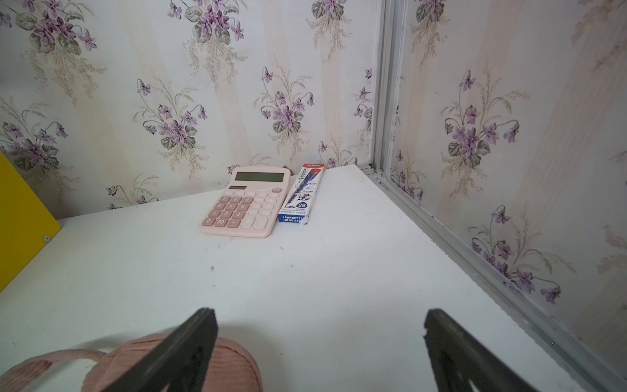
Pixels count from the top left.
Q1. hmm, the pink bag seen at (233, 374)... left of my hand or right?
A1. left

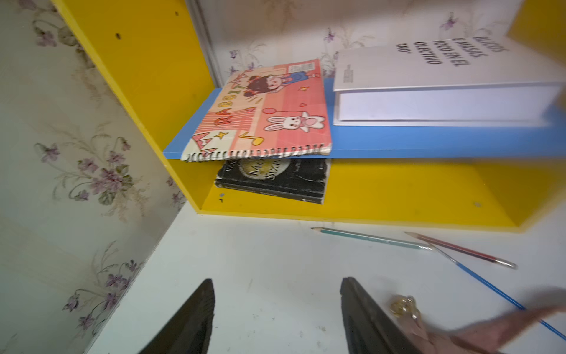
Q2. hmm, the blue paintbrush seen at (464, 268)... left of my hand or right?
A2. right

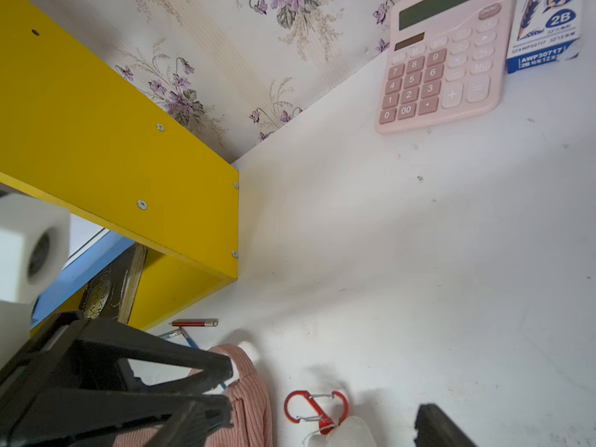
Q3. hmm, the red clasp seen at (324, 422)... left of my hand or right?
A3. right

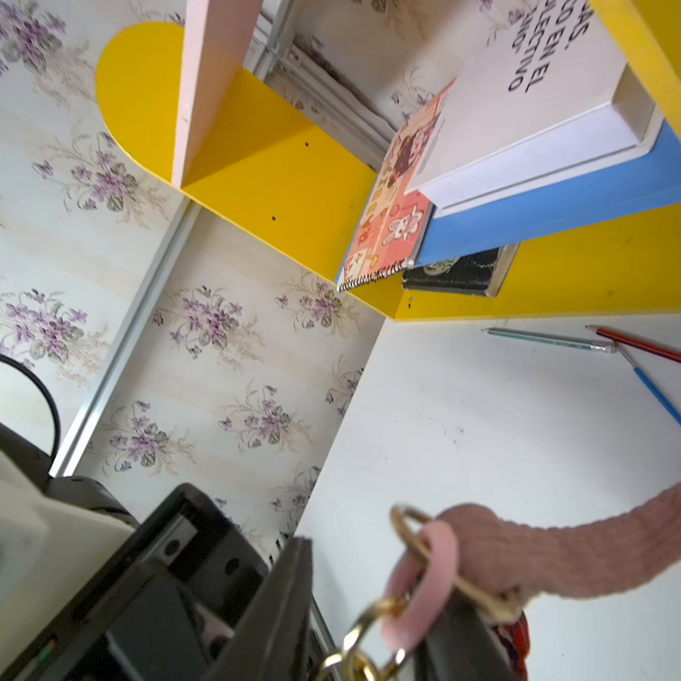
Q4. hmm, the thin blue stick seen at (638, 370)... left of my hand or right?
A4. right

